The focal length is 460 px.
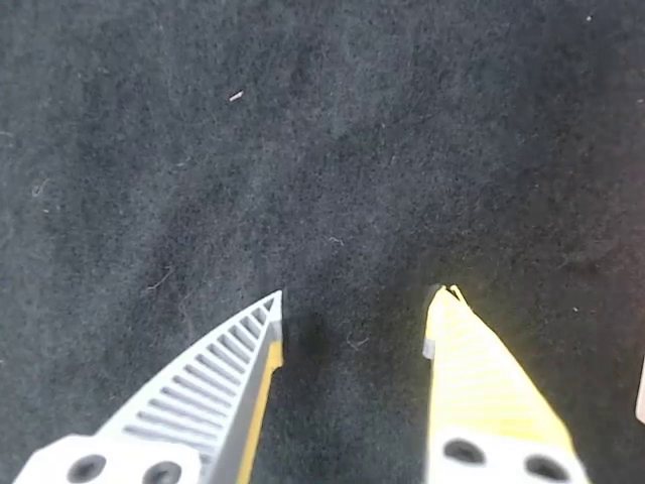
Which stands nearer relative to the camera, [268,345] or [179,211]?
[268,345]

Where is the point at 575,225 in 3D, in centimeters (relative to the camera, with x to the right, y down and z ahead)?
(7.7, -0.3, 13.5)

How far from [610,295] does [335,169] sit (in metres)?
0.089

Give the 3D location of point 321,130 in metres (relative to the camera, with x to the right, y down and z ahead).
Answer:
(0.003, -0.031, 0.134)

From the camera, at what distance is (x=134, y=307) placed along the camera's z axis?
0.135 meters

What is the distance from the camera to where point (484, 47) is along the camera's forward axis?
133 millimetres

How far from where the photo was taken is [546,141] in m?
0.134

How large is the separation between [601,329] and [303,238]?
9.2 centimetres

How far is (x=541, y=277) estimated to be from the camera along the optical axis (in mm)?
135

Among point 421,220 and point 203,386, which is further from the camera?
point 421,220

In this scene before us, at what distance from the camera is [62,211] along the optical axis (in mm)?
134

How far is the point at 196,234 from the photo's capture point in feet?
0.442

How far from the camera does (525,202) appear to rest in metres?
0.135

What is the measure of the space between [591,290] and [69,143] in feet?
0.519

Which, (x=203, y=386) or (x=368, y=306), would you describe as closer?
(x=203, y=386)

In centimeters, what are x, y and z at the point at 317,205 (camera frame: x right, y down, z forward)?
(0.2, -0.9, 13.5)

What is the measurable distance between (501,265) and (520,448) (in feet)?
0.228

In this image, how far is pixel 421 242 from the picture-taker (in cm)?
13.5

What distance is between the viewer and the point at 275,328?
0.382 feet

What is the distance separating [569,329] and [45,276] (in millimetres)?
155

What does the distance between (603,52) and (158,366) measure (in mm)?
159
